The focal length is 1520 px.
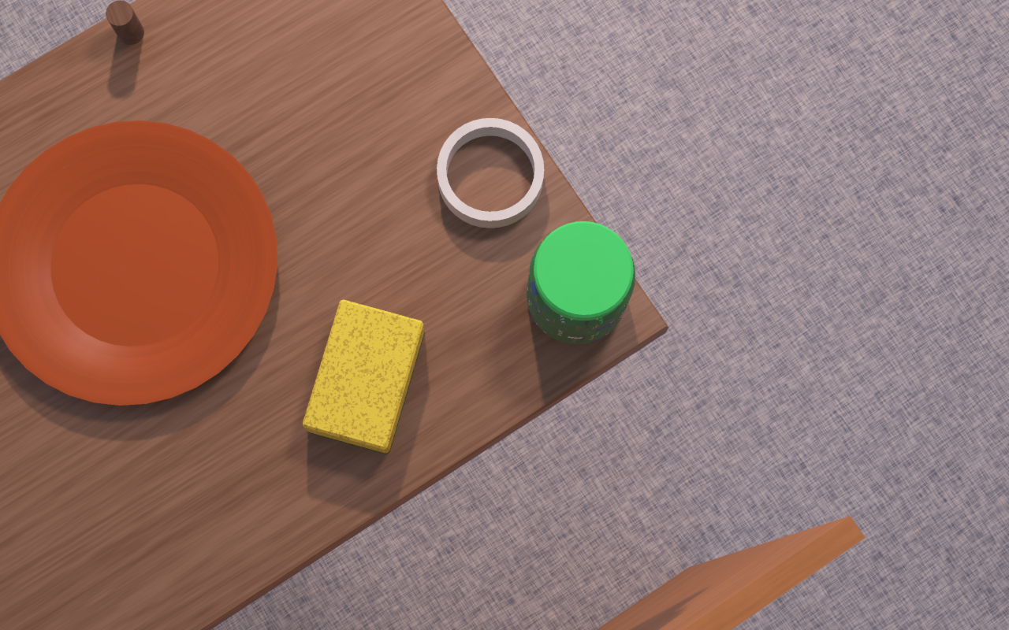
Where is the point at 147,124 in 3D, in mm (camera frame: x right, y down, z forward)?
(-308, -165, 1316)

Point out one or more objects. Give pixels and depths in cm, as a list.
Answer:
- sponge (364, 376): 125.4 cm
- jar (580, 282): 120.6 cm

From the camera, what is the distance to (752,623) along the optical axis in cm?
207.8

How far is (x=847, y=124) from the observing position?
7.303ft

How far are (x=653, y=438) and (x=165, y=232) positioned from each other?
0.99 meters

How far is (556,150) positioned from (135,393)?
106.2cm

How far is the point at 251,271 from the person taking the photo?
1.30 metres

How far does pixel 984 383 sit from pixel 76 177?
1.36m

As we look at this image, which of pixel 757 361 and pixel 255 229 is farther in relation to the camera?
pixel 757 361

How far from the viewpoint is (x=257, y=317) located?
1282mm

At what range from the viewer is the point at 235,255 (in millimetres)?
1303

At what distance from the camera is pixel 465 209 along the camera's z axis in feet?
4.26

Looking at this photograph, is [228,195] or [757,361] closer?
[228,195]

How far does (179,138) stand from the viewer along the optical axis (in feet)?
4.32

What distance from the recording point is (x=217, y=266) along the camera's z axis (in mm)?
1306

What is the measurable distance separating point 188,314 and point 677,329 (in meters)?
1.00

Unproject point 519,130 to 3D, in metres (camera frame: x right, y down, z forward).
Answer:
(0.013, -0.159, 1.314)
